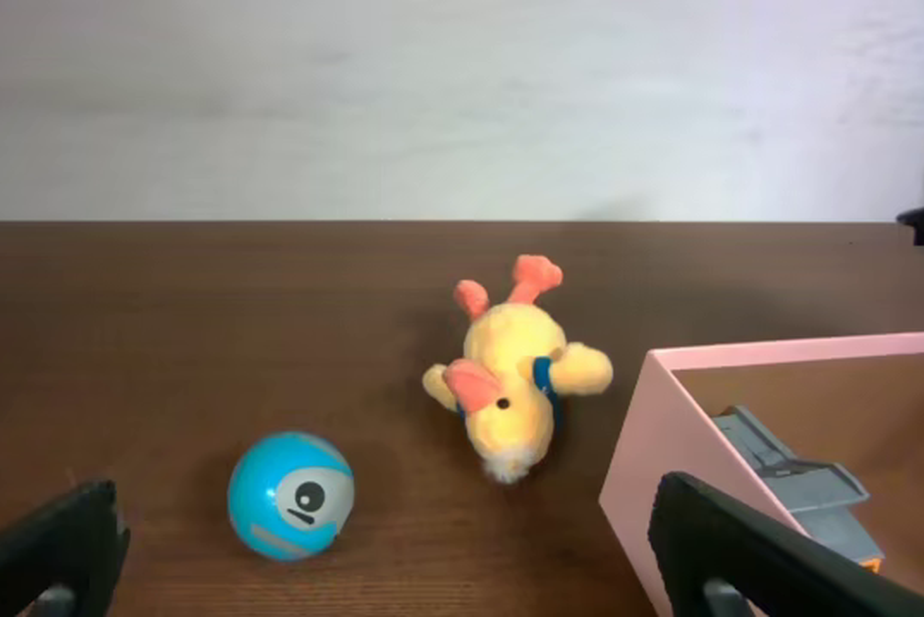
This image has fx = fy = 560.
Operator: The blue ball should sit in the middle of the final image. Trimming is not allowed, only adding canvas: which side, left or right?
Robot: left
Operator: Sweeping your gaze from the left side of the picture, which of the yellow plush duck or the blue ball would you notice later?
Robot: the yellow plush duck
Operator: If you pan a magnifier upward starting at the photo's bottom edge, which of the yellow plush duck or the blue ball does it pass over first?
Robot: the blue ball
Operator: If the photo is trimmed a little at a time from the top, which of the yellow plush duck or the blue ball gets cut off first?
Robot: the yellow plush duck
